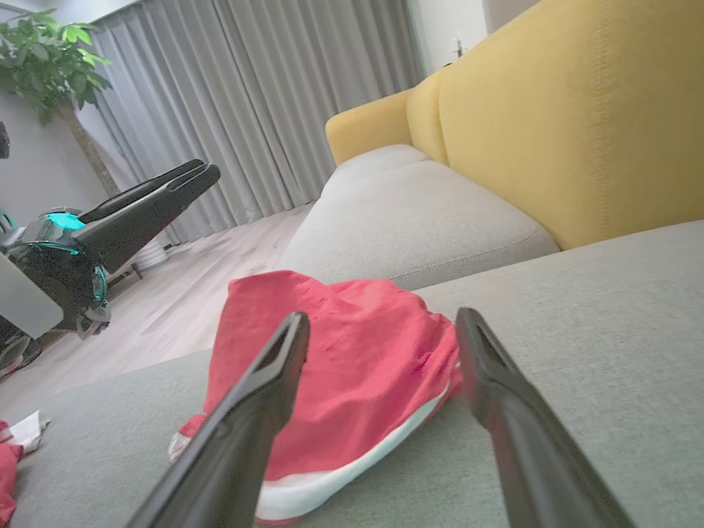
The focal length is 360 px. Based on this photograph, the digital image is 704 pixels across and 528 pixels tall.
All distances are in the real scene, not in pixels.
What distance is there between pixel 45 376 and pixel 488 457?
214.7 cm

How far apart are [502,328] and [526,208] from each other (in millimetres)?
493

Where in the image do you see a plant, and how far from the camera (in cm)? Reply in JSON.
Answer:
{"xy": [39, 52], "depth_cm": 249.0}

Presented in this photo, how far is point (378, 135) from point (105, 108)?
261.8cm

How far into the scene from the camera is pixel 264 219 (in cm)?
363.4

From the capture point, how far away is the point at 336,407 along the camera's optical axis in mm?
206

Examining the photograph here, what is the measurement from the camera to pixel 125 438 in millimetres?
330

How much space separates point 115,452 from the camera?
0.315 m

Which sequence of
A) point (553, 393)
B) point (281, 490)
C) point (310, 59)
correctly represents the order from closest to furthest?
point (281, 490) → point (553, 393) → point (310, 59)

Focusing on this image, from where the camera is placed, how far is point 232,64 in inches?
132.05

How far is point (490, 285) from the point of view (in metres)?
0.378

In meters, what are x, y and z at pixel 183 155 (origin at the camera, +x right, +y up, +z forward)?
(-1.570, 1.005, 3.585)

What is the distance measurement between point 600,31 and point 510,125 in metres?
0.278

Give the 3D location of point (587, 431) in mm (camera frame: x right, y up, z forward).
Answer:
(132, -93, 185)

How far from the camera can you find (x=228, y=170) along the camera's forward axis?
3640 millimetres

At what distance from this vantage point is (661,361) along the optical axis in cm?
20.9

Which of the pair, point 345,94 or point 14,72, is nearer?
point 14,72

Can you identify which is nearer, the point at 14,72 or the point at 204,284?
the point at 204,284
